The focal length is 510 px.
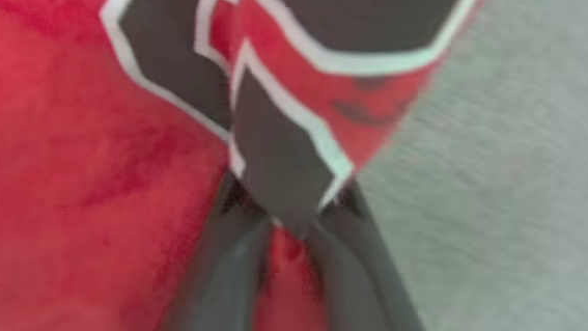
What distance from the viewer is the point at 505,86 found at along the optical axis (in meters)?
0.14

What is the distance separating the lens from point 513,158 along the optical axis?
15.1cm

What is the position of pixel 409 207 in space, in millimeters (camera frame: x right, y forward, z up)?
(32, 146, -11)

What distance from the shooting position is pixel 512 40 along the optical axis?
14.0 cm

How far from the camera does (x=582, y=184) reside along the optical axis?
162 millimetres

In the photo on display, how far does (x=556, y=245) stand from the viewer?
0.17 metres

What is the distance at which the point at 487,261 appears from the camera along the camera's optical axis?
6.30 inches

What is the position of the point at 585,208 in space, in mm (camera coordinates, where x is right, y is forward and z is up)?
(93, 165, -13)

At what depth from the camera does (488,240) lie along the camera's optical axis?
0.516 feet

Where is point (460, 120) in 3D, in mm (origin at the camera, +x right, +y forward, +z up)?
(46, 142, 13)

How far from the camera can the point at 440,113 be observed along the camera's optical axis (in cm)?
13.9

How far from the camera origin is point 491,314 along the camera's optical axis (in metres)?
0.17
